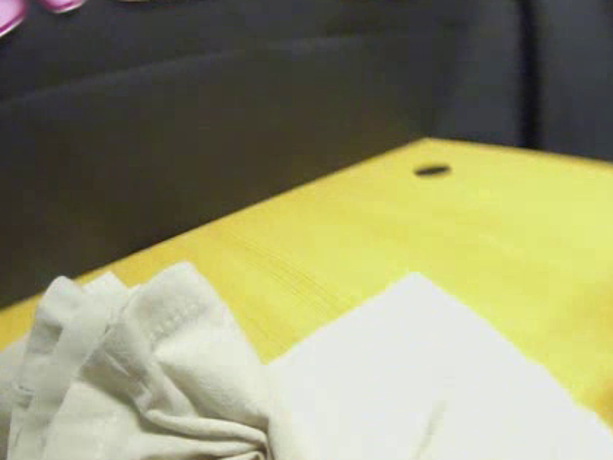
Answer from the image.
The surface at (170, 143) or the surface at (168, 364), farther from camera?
The surface at (170, 143) is the more distant one.
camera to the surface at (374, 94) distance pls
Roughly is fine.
Looks like 58 cm.
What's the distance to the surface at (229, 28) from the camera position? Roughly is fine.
45 cm, roughly.
